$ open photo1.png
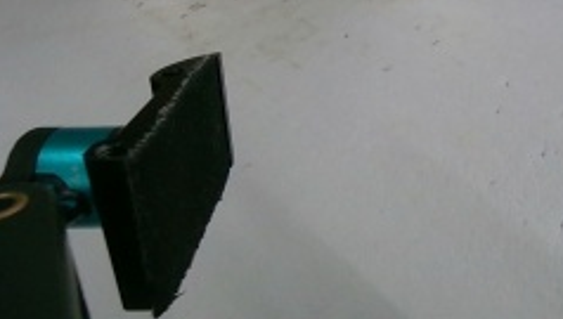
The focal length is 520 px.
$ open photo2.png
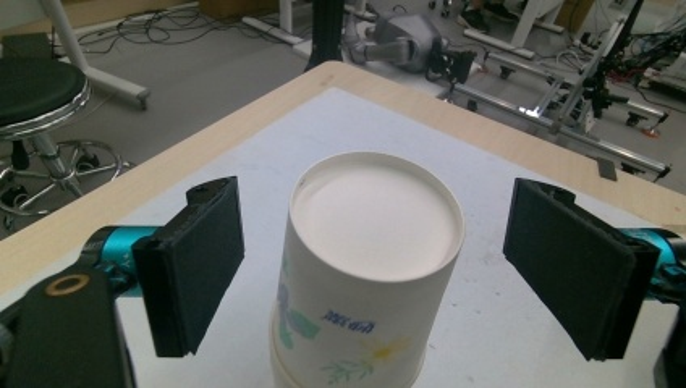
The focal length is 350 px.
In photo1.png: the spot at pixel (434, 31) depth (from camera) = 9.8 inches
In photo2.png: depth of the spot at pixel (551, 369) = 10.1 inches
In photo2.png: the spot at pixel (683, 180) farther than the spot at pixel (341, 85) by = 38.0 inches
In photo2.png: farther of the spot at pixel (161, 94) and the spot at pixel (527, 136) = The spot at pixel (161, 94)
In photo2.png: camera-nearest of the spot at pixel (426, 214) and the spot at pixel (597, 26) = The spot at pixel (426, 214)
